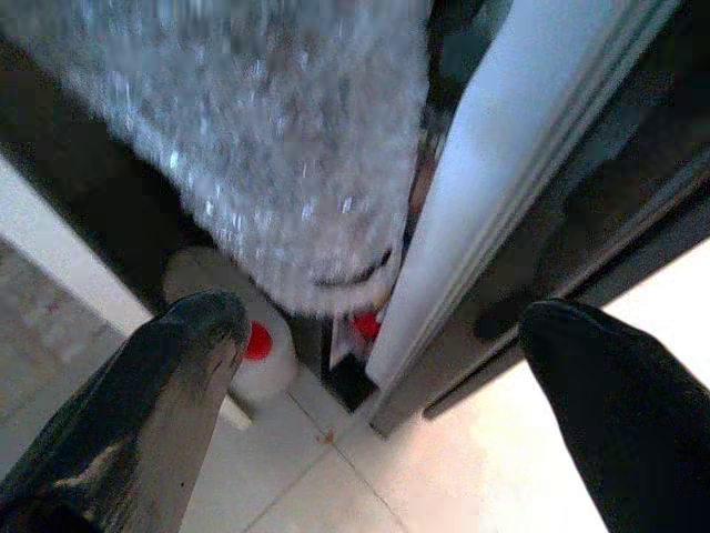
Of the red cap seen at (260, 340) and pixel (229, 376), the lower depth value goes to pixel (229, 376).
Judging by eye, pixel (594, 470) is eight centimetres from the camera.
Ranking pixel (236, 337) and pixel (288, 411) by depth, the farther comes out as pixel (288, 411).
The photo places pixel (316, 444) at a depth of seventy-one centimetres.
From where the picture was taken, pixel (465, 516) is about sixty-seven centimetres away.
